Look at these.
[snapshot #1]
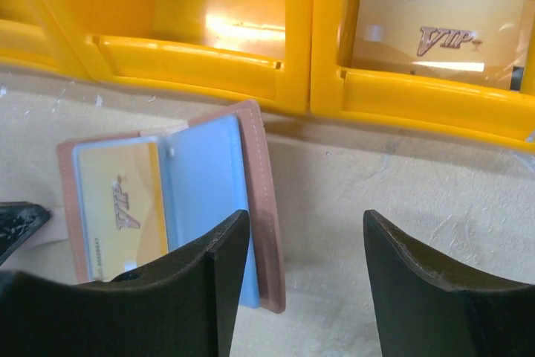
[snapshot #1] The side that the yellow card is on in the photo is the left.
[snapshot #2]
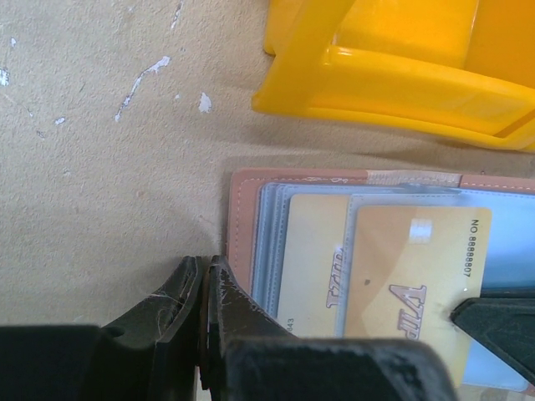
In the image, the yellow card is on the right.
